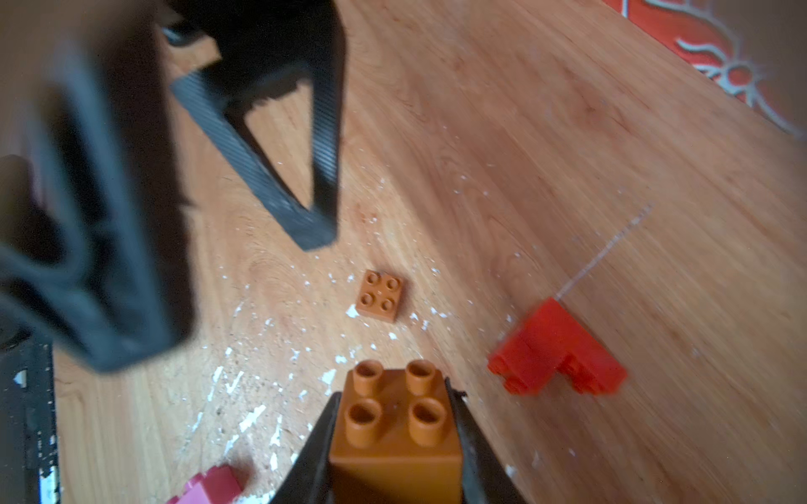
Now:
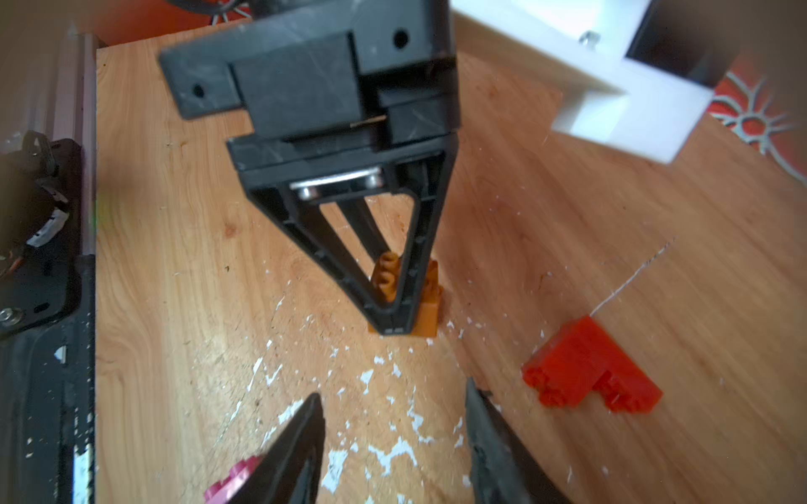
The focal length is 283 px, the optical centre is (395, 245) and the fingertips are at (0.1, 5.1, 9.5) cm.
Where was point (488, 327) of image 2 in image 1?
[452, 316]
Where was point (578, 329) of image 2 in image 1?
[541, 312]
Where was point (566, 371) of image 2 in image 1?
[526, 358]
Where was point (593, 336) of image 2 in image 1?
[556, 318]
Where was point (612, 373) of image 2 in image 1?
[574, 355]
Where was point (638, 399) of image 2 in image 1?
[601, 380]
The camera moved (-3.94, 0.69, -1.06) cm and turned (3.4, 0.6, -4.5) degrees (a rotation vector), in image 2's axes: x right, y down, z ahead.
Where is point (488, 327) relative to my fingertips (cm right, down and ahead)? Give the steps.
In image 1: (452, 316)
Lens distortion: small
With the camera's turn undone = (452, 316) rotated by (-3.4, -0.6, 4.5) degrees = (443, 338)
Parallax in x = 443 − 488 = -45 px
Pixels from centre = 443 − 395 = 48 px
Depth = (focal length × move right − pixels from centre × move ahead) ÷ parallax = (283 × (-3.94) − 48 × (-1.06)) ÷ (-45) = (-1115.02 − (-50.88)) ÷ (-45) = -1064.14 ÷ (-45) = 23.6 cm
Right of the camera ≈ 7.8 cm
Down from the camera ≈ 6.3 cm
From the fingertips = (right, down, depth) − fingertips = (7.8, 6.3, 23.6) − (0.1, 5.1, 9.5) = (7.7, 1.2, 14.1) cm
Between the fingers? no
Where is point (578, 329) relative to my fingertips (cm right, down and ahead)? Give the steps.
In image 1: (541, 312)
Lens distortion: small
With the camera's turn undone = (541, 312) rotated by (-3.4, -0.6, 4.5) degrees = (533, 341)
Parallax in x = 533 − 578 = -45 px
Pixels from centre = 533 − 395 = 138 px
Depth = (focal length × move right − pixels from centre × move ahead) ÷ parallax = (283 × (-3.94) − 138 × (-1.06)) ÷ (-45) = (-1115.02 − (-146.28)) ÷ (-45) = -968.74 ÷ (-45) = 21.5 cm
Right of the camera ≈ 14.0 cm
Down from the camera ≈ 6.0 cm
From the fingertips = (right, down, depth) − fingertips = (14.0, 6.0, 21.5) − (0.1, 5.1, 9.5) = (13.9, 0.9, 12.0) cm
Between the fingers? no
